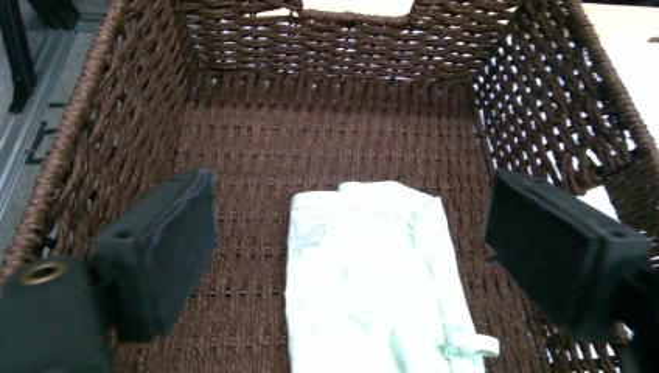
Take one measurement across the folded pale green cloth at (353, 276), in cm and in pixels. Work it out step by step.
True size ≈ 11.0 cm
Edge pixels: (286, 276), (459, 276)
Size in the image = 459 - 286 = 173 px
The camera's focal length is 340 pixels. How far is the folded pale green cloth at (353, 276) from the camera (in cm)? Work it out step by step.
Distance = focal length · true size / size in the image = 340 · 11.0 / 173 = 21.6 cm
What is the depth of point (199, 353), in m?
0.201
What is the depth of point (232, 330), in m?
0.209
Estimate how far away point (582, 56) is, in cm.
19.7
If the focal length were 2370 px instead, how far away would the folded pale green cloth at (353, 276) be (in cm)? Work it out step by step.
Distance = focal length · true size / size in the image = 2370 · 11.0 / 173 = 150.7 cm
